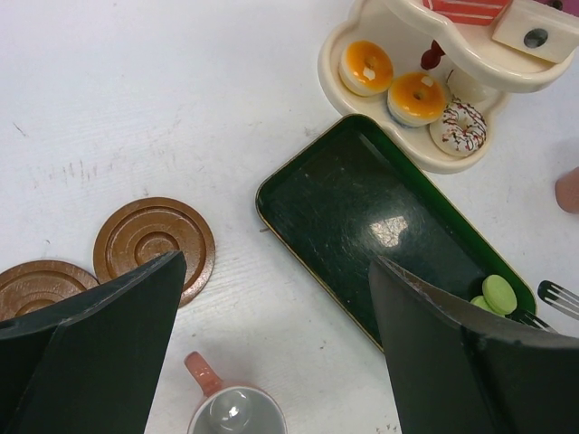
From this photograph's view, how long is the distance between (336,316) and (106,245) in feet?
0.760

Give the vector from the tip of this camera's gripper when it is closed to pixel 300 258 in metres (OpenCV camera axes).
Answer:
(0.019, 0.021, 0.217)

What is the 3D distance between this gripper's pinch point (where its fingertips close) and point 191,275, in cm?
20.9

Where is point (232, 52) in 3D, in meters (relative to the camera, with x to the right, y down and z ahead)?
(-0.065, -0.197, 0.414)

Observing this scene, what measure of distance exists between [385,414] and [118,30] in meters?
0.495

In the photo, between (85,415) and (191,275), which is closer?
(85,415)

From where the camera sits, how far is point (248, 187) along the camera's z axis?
377 mm

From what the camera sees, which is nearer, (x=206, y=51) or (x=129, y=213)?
(x=129, y=213)

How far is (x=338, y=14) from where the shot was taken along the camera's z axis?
0.468 meters

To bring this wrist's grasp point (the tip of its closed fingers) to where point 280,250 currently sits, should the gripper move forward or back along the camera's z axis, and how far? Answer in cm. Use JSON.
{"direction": "forward", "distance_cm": 21.9}

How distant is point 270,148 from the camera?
15.56 inches

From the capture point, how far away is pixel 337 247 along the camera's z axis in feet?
1.255

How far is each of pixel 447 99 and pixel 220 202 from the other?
1.010 ft

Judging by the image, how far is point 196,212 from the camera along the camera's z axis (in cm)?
34.9

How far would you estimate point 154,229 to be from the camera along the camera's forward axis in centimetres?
33.8

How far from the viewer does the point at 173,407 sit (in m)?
0.310

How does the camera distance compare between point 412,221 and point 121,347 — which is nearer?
point 121,347

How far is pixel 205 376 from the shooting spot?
26.2cm

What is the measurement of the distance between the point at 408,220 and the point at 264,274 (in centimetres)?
18.0

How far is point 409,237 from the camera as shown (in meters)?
0.406

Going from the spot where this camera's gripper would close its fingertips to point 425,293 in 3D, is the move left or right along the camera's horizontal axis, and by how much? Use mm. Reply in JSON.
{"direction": "right", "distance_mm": 44}

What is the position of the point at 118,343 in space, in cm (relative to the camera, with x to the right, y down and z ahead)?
(-4.5, 3.2, 9.3)

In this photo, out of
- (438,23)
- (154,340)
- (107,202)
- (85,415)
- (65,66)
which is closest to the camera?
(85,415)

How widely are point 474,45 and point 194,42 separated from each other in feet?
0.962

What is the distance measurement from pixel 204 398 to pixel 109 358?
180 millimetres

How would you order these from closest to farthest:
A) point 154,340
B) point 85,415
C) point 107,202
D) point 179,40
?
point 85,415 < point 154,340 < point 107,202 < point 179,40

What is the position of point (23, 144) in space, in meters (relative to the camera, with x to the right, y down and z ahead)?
(-0.252, -0.073, 0.335)
